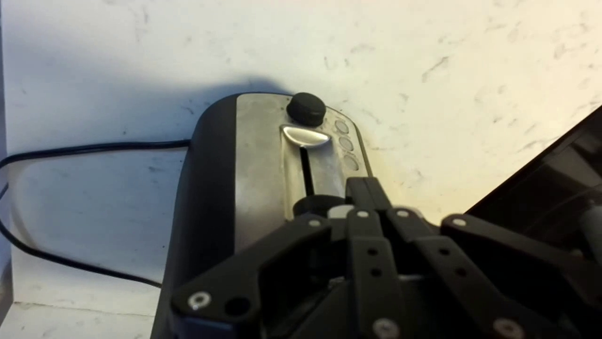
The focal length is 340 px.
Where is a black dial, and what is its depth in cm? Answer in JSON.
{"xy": [306, 108], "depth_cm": 25.1}
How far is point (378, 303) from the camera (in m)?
0.08
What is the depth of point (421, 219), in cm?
12.6
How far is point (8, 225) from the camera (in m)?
0.38
